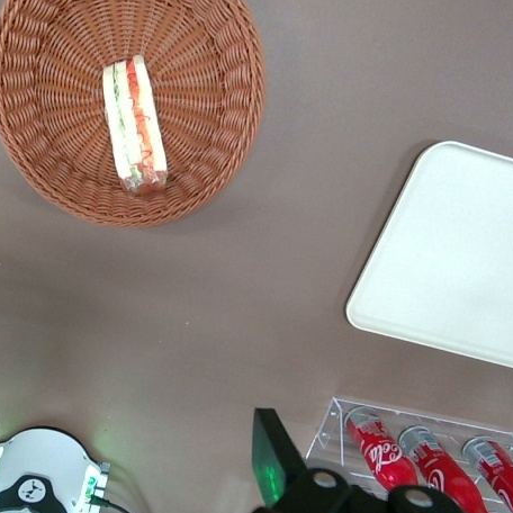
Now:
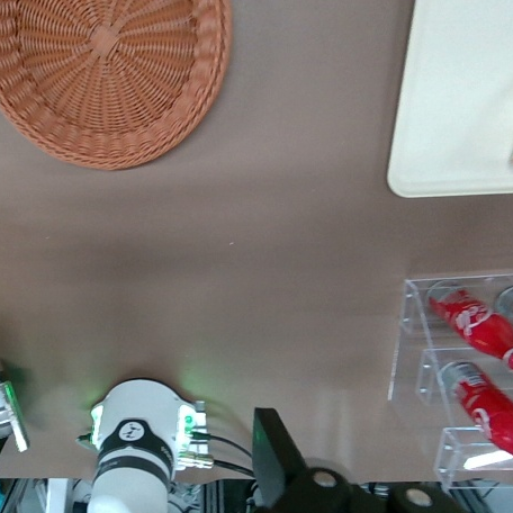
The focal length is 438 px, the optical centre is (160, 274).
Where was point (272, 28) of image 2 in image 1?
[289, 143]
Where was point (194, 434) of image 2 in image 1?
[92, 498]
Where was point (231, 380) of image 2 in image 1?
[144, 450]
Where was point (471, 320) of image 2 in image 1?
[384, 457]
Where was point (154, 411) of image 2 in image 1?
[60, 469]
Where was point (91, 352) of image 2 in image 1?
[8, 390]
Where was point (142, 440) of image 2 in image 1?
[41, 503]
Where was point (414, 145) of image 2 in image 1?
[376, 285]
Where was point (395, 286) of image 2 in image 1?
[322, 400]
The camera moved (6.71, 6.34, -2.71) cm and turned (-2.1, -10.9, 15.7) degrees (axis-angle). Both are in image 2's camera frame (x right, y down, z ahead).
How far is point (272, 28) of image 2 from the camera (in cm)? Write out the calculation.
Same point in image 1: (289, 143)
Lens distortion: small
Without the rotation = (289, 143) rotated by (2.1, 10.9, -15.7) degrees = (340, 71)
Disparity in x = 340 - 272 = 68 px
Pixels from centre = 340 - 160 = 180 px
Depth = (focal length × move right - pixels from centre × move ahead) / disparity = (438 × 6.71 - 180 × (-2.71)) / 68 = (2938.98 - (-487.8)) / 68 = 3426.78 / 68 = 50.4 cm
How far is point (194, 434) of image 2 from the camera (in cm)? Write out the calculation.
Same point in image 1: (92, 498)
Lens distortion: small
Without the rotation = (92, 498) rotated by (2.1, 10.9, -15.7) degrees = (235, 477)
Disparity in y = 477 - 434 = 43 px
Pixels from centre = 477 - 274 = 203 px
Depth = (focal length × move down - pixels from centre × move ahead) / disparity = (438 × 6.34 - 203 × (-2.71)) / 43 = (2776.92 - (-550.13)) / 43 = 3327.05 / 43 = 77.4 cm
